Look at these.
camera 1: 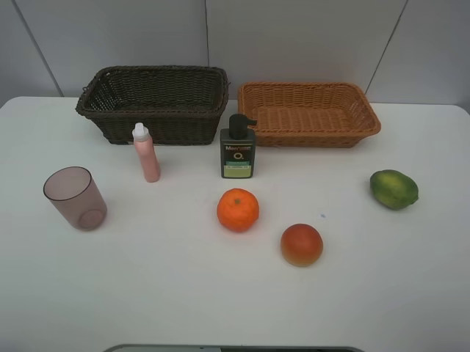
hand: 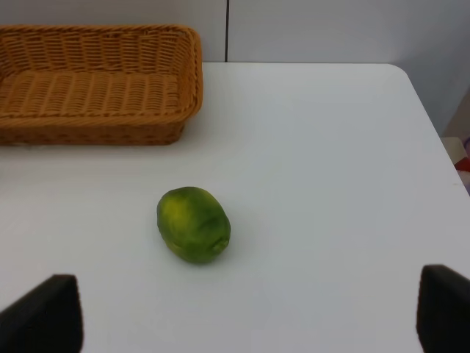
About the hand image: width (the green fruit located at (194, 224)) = 6.1 centimetres
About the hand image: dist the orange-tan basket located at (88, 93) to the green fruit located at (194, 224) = 29.9 centimetres
